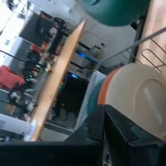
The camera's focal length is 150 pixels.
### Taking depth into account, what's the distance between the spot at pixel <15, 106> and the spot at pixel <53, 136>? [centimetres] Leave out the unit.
112.8

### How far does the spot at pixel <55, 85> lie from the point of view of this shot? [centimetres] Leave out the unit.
190.2

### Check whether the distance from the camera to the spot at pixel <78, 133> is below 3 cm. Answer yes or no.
no

